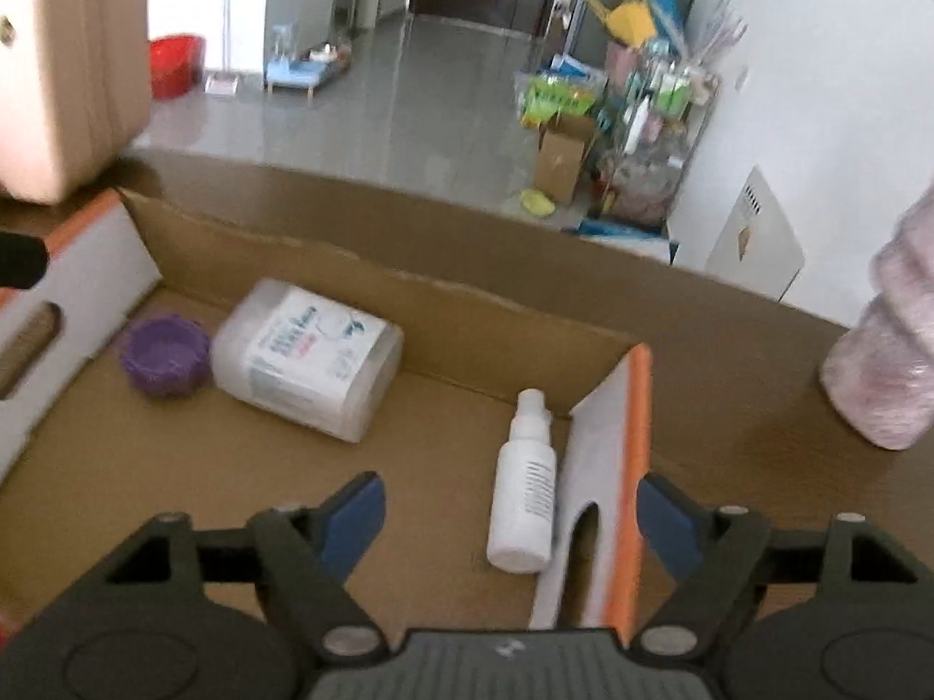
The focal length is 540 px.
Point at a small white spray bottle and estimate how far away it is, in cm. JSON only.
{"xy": [524, 488], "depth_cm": 24.2}
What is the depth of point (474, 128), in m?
2.40
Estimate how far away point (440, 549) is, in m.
0.24
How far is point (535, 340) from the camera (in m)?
0.27
